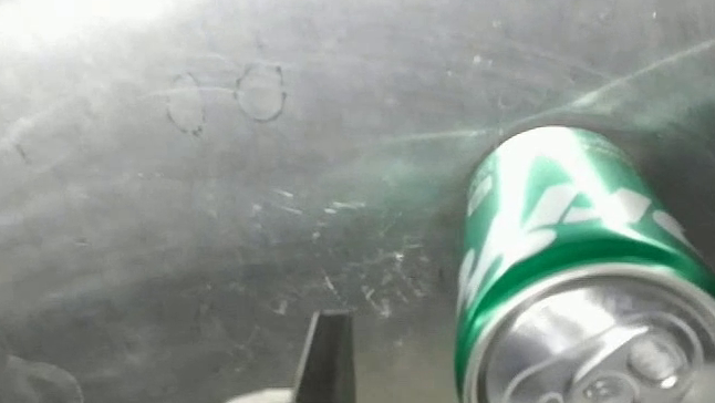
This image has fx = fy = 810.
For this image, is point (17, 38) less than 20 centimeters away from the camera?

no

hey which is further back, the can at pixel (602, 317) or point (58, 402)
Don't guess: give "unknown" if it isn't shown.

point (58, 402)

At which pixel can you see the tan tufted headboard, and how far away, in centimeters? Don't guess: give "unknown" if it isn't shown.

unknown

